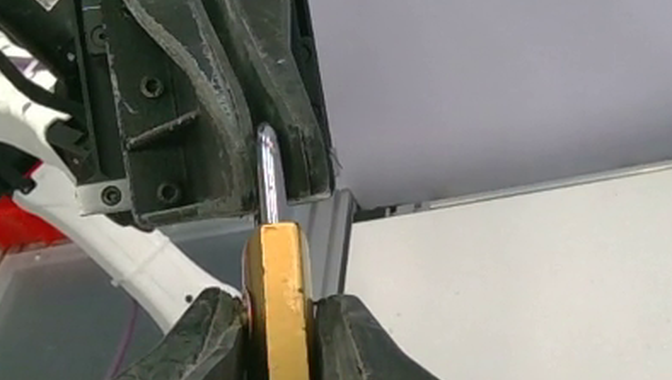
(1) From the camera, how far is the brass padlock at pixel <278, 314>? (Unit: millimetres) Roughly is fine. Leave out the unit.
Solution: 124
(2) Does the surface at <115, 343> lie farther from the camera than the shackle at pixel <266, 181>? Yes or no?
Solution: Yes
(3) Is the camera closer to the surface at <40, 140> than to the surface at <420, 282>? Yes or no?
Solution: Yes
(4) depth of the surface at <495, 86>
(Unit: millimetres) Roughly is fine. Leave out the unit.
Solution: 760
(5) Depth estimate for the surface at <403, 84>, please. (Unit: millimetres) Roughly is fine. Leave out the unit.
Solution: 769
